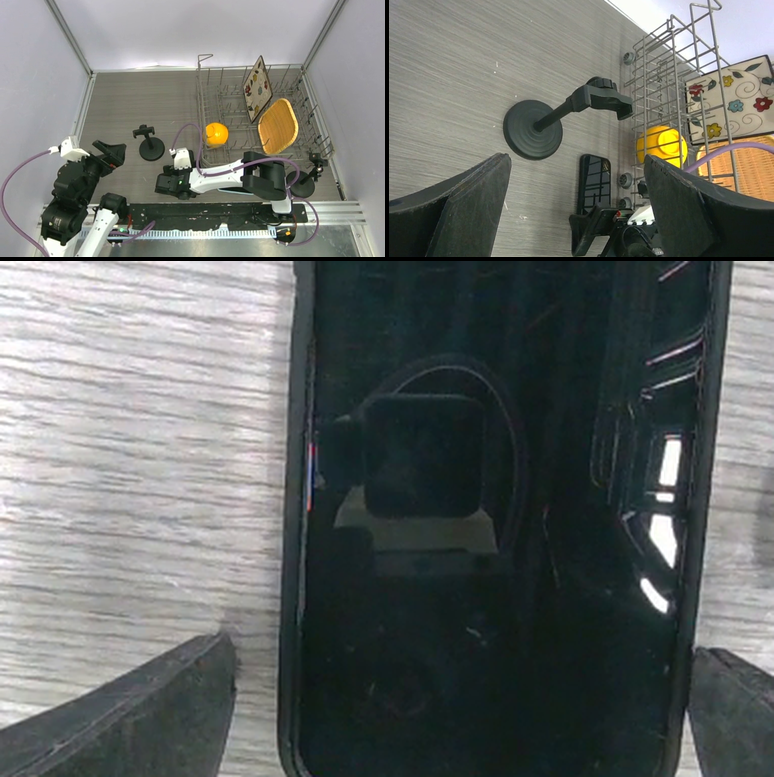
The black phone near (497, 438) is at a depth of 145 mm.
Relative to the jaws, the side-to-side position of the black phone near (497, 438) is 7 mm right.
